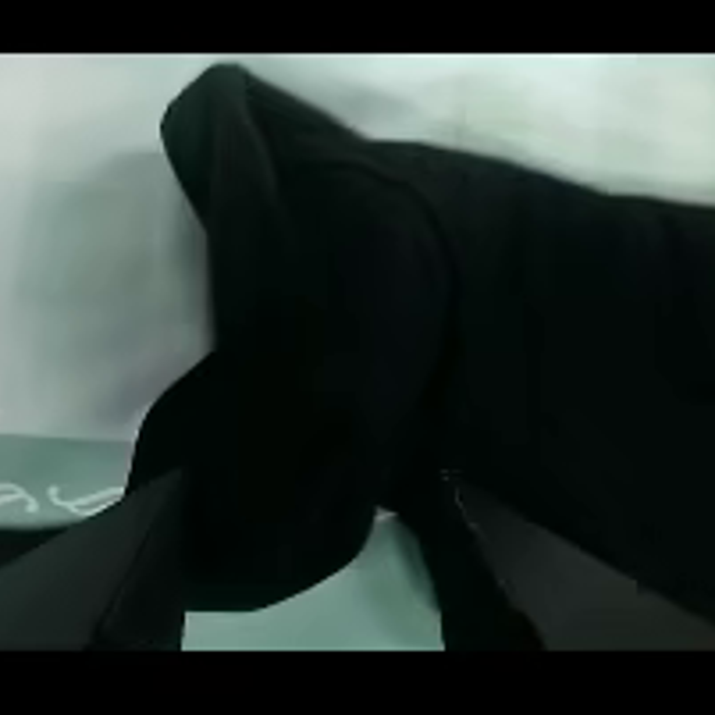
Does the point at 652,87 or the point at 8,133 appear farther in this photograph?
the point at 652,87

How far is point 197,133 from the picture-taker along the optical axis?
0.916 feet

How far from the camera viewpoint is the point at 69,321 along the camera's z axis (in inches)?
10.18

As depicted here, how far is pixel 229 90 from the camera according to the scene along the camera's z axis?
28.3cm

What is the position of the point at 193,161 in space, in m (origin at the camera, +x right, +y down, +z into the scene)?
(-0.053, -0.064, 0.279)

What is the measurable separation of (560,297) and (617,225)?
45 millimetres

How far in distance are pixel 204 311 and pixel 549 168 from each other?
0.17 m

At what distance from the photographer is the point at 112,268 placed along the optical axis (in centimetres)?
26.7

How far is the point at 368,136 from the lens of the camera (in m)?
0.32

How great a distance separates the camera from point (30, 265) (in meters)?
0.25

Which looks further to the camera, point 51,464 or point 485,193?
point 485,193

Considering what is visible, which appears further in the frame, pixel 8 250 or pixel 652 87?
pixel 652 87

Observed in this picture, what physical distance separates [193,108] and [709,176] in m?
0.27

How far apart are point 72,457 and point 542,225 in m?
0.21

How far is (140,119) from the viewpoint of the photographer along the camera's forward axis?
0.28 meters

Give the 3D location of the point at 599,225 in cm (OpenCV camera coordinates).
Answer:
(10.4, -5.7, 37.3)

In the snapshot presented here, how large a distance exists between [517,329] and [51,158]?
18.9 cm

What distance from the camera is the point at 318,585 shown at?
0.979 feet

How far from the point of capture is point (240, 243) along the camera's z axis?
28.1 cm

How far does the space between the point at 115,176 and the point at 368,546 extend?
0.15 m

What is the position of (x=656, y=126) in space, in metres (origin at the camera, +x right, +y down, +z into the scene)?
(0.140, -0.108, 0.407)
